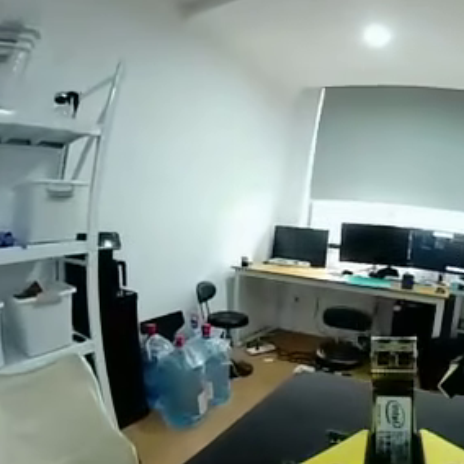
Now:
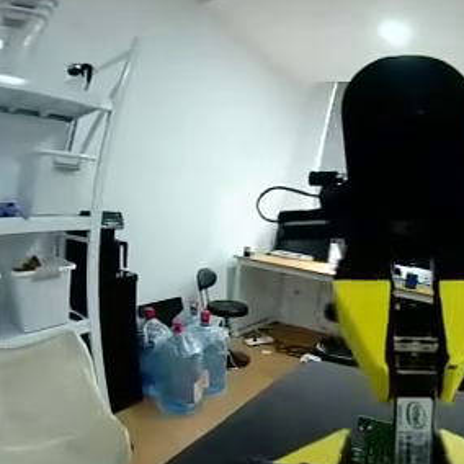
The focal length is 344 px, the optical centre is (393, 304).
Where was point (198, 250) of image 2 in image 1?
[196, 264]
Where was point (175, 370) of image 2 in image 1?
[179, 383]
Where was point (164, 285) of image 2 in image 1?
[164, 299]
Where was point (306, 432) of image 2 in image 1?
[298, 440]
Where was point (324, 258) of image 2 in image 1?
[321, 264]
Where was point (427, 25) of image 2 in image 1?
[408, 26]
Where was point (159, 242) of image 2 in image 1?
[157, 258]
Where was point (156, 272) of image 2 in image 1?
[156, 287]
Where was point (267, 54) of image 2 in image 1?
[252, 65]
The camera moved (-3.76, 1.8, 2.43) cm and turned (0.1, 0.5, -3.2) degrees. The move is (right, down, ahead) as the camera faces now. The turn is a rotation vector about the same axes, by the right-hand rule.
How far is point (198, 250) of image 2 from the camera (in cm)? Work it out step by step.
Match in image 1: (196, 264)
Lens distortion: too large to triangulate
Estimated depth ≈ 228.3 cm
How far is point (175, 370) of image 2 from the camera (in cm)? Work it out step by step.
Match in image 1: (179, 383)
Lens distortion: too large to triangulate
Estimated depth ≈ 149.8 cm
